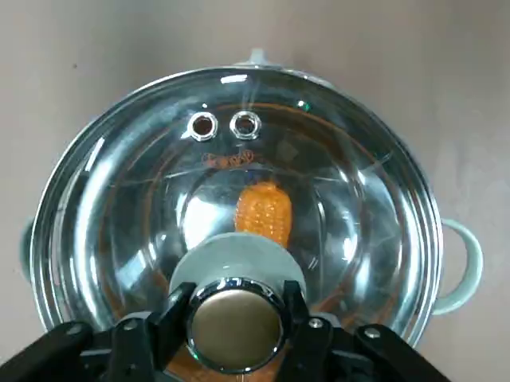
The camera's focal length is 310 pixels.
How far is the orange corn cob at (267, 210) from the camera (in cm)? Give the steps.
Physical span ≈ 4.5 cm
Opposite edges: (238, 200), (291, 219)
Span in the image = √((291 − 238)² + (219 − 200)²) = 56 px
Depth = focal length × physical span ÷ span in the image = 310 × 4.5 ÷ 56 = 24.9 cm
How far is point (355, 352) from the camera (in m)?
0.099
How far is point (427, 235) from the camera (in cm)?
19.7
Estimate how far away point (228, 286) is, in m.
0.133
